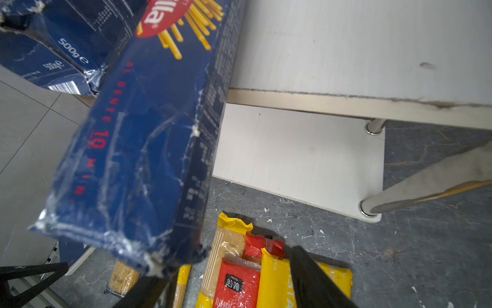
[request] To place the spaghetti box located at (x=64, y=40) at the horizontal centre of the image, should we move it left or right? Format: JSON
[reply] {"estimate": "right"}
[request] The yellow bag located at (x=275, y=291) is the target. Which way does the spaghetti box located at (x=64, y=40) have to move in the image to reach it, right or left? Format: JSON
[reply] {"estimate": "right"}
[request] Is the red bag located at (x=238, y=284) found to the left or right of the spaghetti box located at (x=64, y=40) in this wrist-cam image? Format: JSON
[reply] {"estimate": "right"}
